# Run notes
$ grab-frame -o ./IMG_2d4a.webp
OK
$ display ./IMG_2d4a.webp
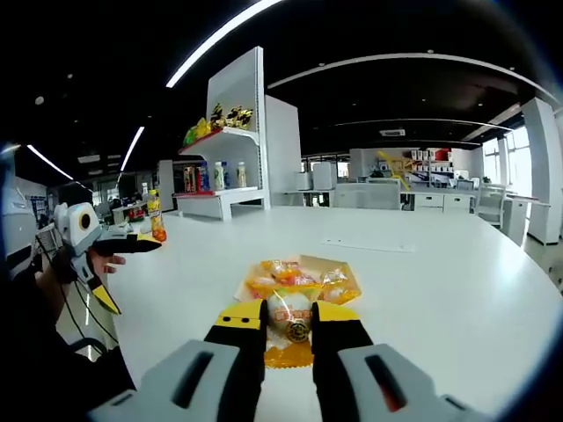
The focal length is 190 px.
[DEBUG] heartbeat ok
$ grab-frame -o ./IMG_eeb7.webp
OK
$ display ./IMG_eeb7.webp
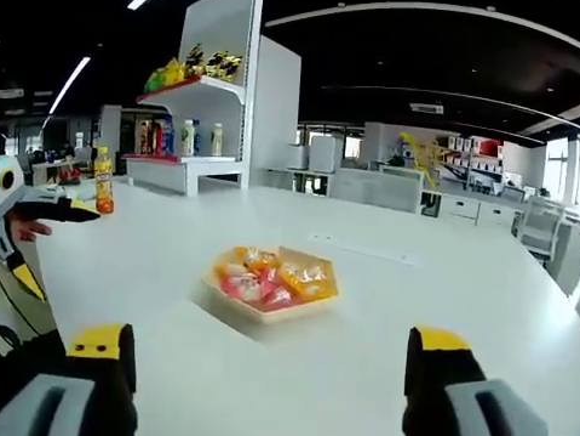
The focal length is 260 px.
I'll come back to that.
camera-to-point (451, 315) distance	33.1 centimetres
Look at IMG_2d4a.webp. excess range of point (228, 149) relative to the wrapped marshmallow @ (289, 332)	119.8 centimetres
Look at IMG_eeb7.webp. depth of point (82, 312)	24.6 centimetres
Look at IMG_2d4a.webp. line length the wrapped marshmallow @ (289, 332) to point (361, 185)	115.1 centimetres
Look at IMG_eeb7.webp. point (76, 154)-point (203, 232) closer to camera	point (203, 232)
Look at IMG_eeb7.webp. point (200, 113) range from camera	131.0 centimetres
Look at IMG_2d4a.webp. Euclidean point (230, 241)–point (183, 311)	39.9 centimetres
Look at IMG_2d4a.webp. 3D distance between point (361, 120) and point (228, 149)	454.8 centimetres
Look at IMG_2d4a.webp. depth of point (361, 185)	111.7 centimetres
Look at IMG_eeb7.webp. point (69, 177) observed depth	110.9 centimetres
